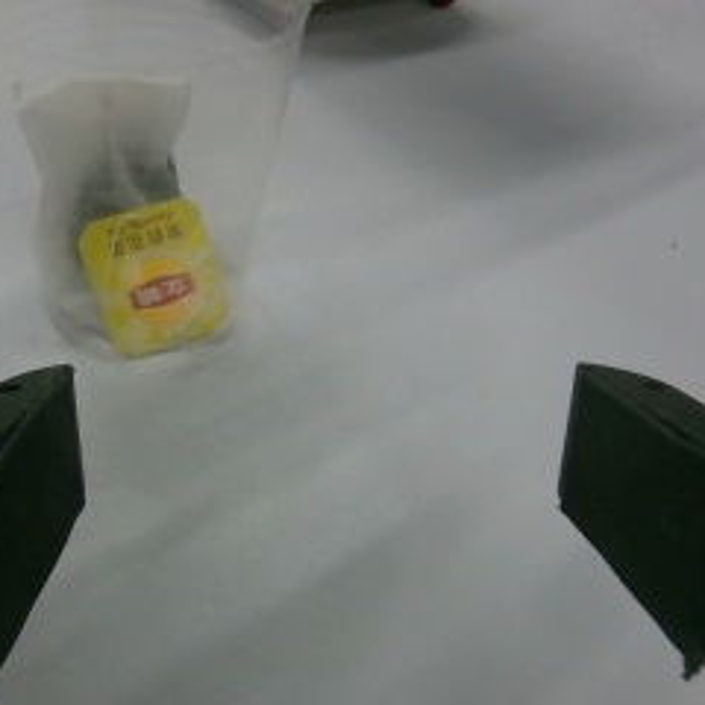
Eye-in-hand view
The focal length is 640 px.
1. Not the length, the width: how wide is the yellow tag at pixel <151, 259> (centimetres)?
2.8 centimetres
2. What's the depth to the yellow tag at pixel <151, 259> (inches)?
5.7 inches
